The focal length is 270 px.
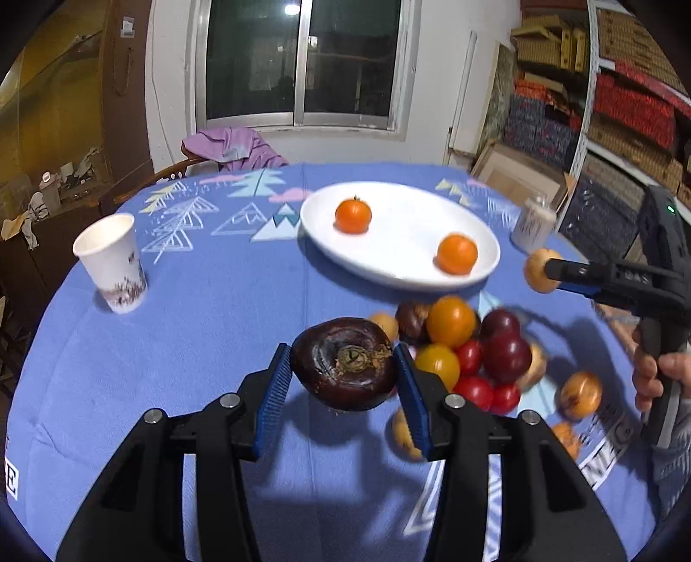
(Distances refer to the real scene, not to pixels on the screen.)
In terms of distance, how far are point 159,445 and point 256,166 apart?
1.035 m

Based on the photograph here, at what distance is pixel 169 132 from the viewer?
0.968 meters

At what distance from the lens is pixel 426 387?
0.084 metres

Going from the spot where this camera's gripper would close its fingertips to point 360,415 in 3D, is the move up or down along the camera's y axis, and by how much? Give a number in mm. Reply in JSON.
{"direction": "down", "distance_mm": 55}

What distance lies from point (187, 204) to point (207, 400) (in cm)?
36.1

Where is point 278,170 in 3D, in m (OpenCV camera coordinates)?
(-0.132, -0.241, 0.511)

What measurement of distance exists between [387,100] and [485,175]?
0.721 meters

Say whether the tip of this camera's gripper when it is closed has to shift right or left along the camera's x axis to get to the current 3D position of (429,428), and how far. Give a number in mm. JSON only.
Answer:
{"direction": "right", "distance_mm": 26}

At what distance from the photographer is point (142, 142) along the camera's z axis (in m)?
0.879

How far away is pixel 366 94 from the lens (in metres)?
1.211

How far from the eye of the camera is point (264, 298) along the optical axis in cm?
24.5

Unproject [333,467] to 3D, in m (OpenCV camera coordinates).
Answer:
(-0.005, 0.113, 0.137)

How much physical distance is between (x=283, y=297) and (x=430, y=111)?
1.490 m

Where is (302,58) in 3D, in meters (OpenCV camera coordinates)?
(-0.198, -1.162, 0.986)

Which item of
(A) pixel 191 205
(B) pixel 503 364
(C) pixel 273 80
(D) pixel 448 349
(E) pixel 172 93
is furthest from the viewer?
(C) pixel 273 80

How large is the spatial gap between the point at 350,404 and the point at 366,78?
5.224ft

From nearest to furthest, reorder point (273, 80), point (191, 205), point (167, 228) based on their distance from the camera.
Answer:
point (167, 228), point (191, 205), point (273, 80)

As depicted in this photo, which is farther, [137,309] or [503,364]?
[137,309]

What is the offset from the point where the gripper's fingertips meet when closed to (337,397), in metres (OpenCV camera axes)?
(-0.001, 0.009, -0.033)

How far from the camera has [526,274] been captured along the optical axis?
0.690 ft

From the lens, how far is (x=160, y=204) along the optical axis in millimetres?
391

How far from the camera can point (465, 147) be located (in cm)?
134.8

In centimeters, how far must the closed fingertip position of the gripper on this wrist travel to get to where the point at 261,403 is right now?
6.0

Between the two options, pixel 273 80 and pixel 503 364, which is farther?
pixel 273 80

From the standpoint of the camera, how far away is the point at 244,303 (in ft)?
0.780

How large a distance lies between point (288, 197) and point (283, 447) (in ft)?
1.219

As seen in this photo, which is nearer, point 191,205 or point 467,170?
point 191,205
